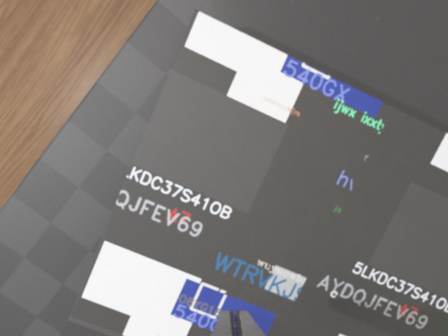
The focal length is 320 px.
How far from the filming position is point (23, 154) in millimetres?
1079

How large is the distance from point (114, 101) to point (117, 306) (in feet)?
0.467

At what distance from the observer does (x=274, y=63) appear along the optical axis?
204 millimetres

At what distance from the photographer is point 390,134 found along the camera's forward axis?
0.213m

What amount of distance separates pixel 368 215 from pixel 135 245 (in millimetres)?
159

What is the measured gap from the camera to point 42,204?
0.236 meters

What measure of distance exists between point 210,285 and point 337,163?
0.119 metres

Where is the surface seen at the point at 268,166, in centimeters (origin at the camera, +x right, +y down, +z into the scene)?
(2.9, -0.1, 21.2)

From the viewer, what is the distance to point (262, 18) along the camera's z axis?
22.9 cm

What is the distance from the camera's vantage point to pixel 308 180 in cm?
21.4

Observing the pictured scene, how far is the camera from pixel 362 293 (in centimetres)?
22.5

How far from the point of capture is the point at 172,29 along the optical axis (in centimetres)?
22.7

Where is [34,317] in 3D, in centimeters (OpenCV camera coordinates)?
(-14.6, 11.6, 24.6)

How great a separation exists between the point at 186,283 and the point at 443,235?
7.15 inches
